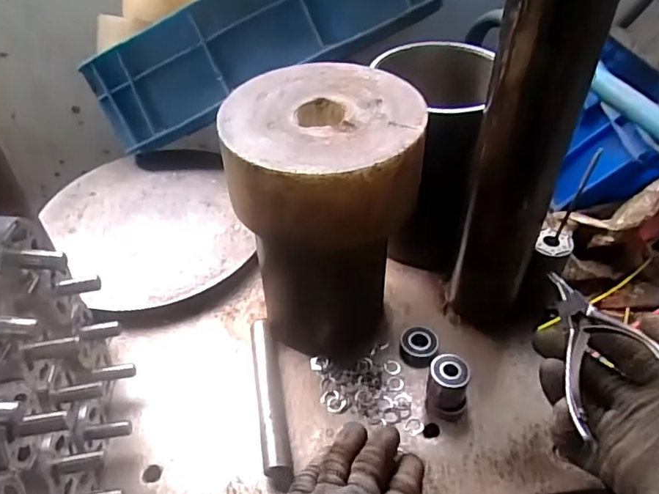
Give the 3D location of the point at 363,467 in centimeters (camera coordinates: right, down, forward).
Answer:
(2.3, 15.1, 37.6)

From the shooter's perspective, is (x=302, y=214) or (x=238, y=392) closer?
(x=302, y=214)

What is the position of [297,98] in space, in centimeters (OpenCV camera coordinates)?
(-2.4, -11.0, 40.5)

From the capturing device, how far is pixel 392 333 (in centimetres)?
51.7

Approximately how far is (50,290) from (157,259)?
19.1 centimetres

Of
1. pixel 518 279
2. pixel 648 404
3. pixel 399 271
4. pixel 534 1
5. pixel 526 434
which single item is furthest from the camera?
pixel 399 271

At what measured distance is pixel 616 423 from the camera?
37.2 centimetres

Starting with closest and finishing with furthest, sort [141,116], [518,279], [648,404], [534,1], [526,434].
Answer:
[534,1]
[648,404]
[526,434]
[518,279]
[141,116]

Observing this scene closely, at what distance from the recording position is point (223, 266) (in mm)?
556

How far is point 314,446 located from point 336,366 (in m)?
0.075

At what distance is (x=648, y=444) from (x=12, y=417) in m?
0.363

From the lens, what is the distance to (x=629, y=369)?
1.259ft

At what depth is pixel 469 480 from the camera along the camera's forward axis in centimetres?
42.0

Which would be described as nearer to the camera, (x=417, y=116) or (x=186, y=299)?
(x=417, y=116)

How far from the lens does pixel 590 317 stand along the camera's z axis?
39.1cm

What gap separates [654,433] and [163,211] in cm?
50.3

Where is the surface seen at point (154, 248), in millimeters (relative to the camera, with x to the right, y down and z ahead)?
(-186, 1, 575)

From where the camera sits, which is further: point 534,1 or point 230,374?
point 230,374

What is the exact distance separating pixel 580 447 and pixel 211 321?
1.085ft

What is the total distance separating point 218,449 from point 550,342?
27.1cm

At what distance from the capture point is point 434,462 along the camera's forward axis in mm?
429

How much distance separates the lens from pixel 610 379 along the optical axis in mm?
389

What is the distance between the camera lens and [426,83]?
0.538 meters
